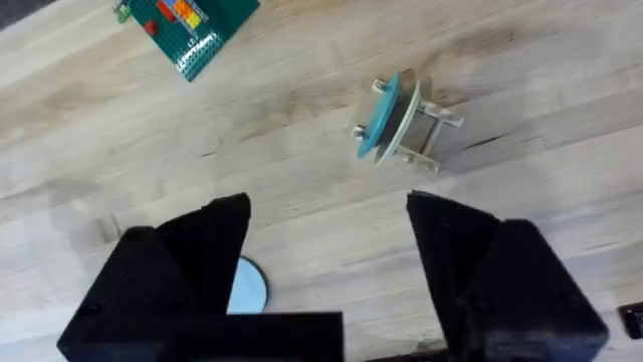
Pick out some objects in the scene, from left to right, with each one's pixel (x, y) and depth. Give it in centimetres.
1. green lego baseplate: [190, 52]; 55.8 cm
2. light blue round lid: [248, 295]; 59.2 cm
3. blue plate: [385, 106]; 40.4 cm

